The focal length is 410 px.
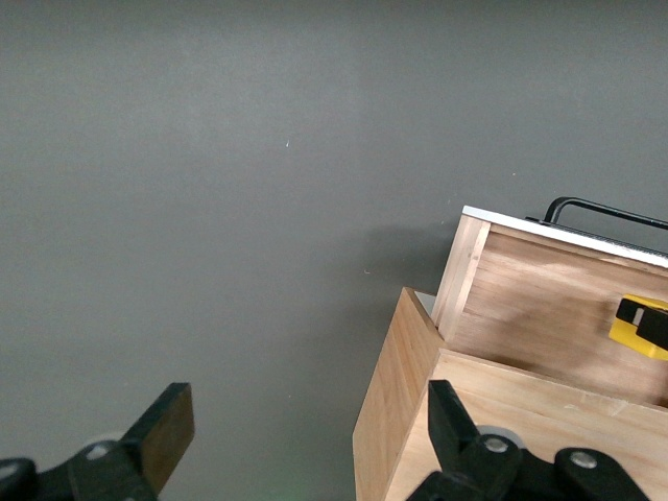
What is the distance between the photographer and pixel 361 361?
0.605 meters

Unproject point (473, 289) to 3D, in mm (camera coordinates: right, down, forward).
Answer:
(151, 39, 449)

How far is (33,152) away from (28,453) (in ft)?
1.542

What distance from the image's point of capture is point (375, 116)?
52.8 centimetres

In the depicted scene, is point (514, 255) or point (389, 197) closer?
point (514, 255)

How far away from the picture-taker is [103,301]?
582mm

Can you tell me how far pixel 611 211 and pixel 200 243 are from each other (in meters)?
0.493

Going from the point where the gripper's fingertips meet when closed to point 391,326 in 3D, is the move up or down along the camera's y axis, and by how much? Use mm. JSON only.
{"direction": "down", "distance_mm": 39}

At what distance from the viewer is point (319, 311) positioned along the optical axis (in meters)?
0.587

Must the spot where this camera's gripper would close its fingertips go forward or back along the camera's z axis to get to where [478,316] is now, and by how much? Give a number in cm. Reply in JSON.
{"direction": "forward", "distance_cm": 29.1}

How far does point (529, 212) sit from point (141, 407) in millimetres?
644

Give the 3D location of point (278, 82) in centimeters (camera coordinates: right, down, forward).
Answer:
(-7.6, -22.1, 51.8)

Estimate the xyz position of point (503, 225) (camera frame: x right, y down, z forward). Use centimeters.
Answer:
(15.4, -2.7, 37.3)

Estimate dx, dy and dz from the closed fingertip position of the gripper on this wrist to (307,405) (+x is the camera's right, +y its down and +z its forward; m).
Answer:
(-0.036, 0.170, 0.457)

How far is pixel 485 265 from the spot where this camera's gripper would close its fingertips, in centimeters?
33.3

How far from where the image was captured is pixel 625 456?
391 millimetres

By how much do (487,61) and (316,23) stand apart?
223mm

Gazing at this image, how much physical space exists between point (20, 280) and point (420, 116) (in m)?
0.605

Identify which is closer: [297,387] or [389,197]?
[389,197]

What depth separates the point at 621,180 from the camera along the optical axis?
1.799 feet

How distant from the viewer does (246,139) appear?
0.533 meters

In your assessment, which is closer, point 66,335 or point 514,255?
point 514,255

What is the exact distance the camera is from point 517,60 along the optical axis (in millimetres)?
513

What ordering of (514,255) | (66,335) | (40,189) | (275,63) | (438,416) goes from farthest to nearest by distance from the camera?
(66,335), (40,189), (275,63), (514,255), (438,416)

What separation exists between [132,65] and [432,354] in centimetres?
50.5

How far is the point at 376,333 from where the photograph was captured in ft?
1.953

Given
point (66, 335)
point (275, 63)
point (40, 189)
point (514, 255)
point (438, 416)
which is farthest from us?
point (66, 335)
